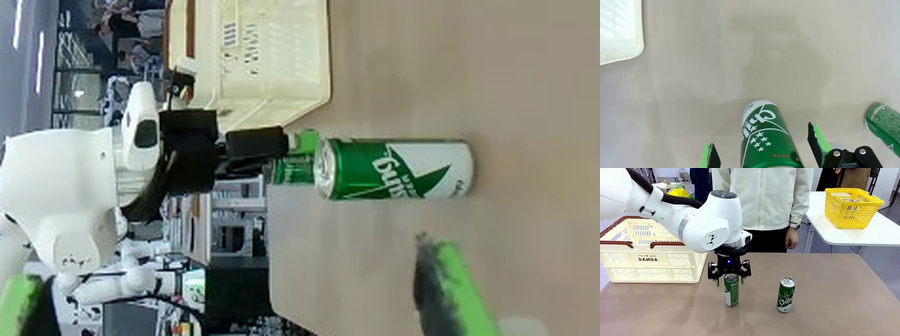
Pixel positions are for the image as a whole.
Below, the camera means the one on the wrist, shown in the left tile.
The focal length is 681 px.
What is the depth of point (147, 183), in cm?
68.3
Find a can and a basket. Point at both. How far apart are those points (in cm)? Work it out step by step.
Can: pixel (390, 169), depth ≈ 55.6 cm
Basket: pixel (253, 23), depth ≈ 95.2 cm
Offset across the image ≈ 18.8 cm
Depth offset = 95.2 - 55.6 = 39.6 cm
Distance = √(offset across the image² + depth offset²) = √(18.8² + 39.6²) = 43.8 cm
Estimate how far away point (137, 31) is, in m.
4.843
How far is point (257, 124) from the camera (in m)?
1.143
